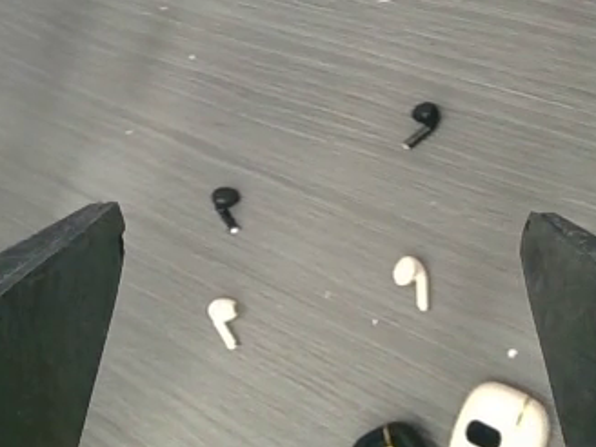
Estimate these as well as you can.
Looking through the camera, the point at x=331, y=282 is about 442 mm away.
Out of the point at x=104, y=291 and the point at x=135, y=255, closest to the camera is the point at x=104, y=291.
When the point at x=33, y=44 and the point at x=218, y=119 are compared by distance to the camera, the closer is the point at x=218, y=119.
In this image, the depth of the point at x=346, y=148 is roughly 456 mm.
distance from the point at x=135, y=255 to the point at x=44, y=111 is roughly 158 mm
